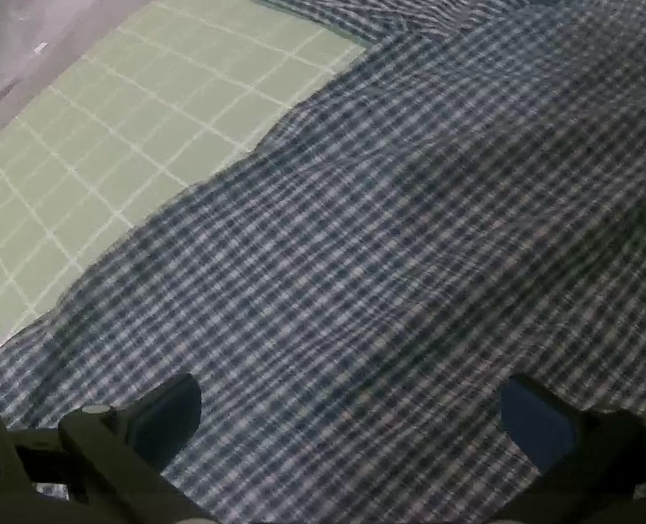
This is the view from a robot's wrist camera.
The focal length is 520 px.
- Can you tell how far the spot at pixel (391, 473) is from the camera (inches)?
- Roughly 9.3 in.
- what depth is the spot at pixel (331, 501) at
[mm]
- Roughly 234 mm.
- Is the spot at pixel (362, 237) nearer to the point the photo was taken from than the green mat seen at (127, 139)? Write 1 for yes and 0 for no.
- 1
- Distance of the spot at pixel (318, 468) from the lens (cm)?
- Roughly 24.3 cm.
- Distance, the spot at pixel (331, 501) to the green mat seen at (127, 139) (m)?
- Roughly 0.300 m.
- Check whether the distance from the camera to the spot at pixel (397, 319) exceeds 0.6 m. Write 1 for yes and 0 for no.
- 0
